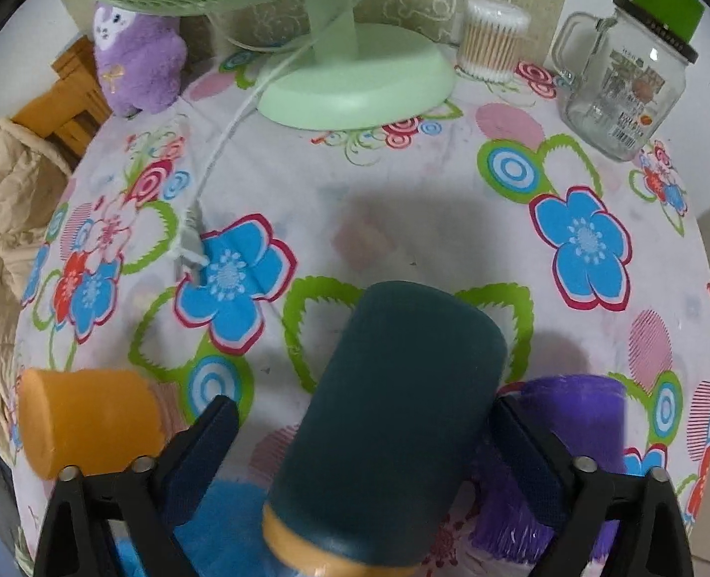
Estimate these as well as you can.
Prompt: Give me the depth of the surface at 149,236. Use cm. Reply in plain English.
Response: 19 cm, roughly.

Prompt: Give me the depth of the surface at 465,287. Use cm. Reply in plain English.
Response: 15 cm, roughly.

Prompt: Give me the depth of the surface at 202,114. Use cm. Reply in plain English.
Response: 23 cm, roughly.

